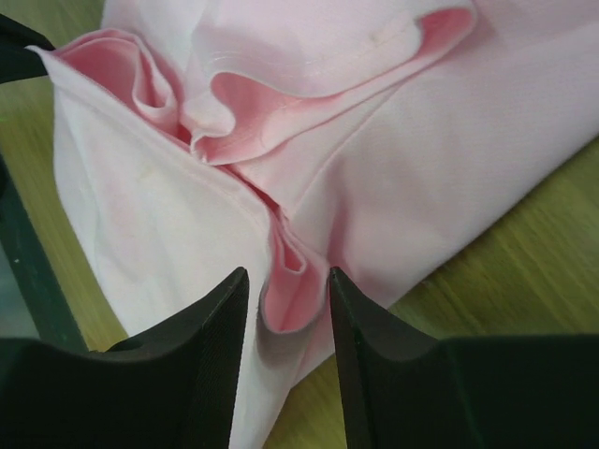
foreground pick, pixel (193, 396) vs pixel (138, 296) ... pixel (193, 396)
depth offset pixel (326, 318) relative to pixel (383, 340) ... 8.9 cm
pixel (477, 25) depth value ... 11.2 cm
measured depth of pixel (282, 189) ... 16.0 cm
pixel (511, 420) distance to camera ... 2.9 cm
